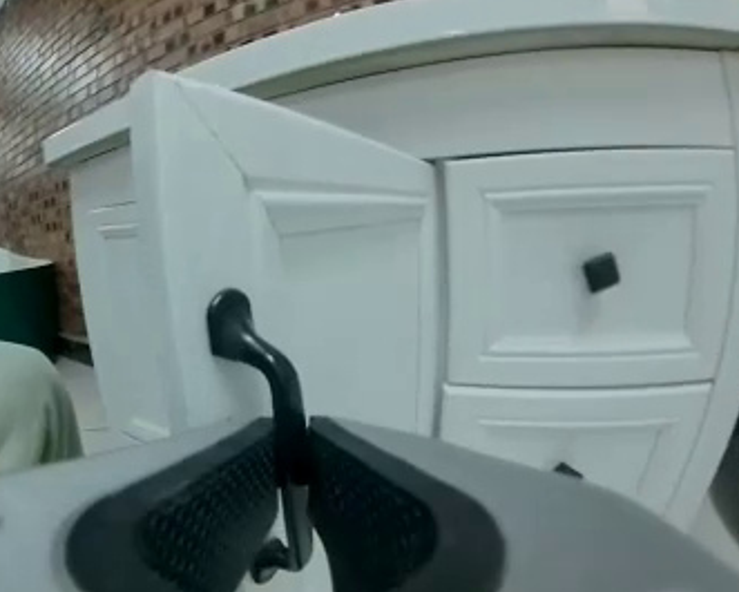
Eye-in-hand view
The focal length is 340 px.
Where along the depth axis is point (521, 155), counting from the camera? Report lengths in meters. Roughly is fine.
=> 0.29 meters from the camera.
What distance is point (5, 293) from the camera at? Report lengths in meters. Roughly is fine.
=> I'd estimate 0.91 meters.
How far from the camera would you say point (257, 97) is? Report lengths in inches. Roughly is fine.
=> The depth is 13 inches.
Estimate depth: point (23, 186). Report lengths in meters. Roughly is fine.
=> It's about 1.16 meters away.
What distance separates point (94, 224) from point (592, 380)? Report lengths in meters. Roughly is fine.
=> It comes to 0.73 meters.
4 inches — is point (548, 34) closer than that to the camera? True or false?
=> False
